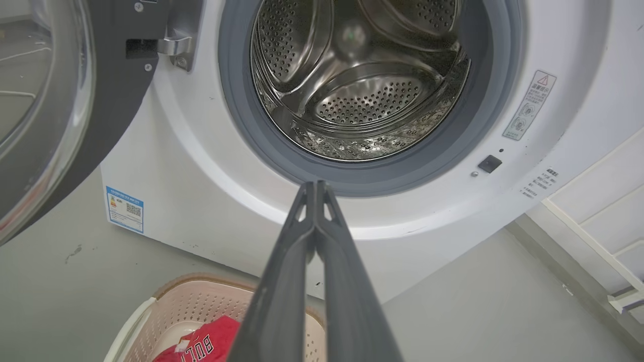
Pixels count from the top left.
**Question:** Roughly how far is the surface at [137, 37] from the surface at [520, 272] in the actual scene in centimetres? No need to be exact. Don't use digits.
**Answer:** One hundred fifty-five centimetres

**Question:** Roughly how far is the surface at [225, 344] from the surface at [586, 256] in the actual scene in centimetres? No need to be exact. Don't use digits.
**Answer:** Two hundred thirty-nine centimetres

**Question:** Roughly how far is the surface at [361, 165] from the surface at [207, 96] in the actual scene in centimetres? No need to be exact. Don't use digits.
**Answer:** Twenty-six centimetres

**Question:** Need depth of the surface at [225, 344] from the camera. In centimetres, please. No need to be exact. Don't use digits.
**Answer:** Thirty-six centimetres

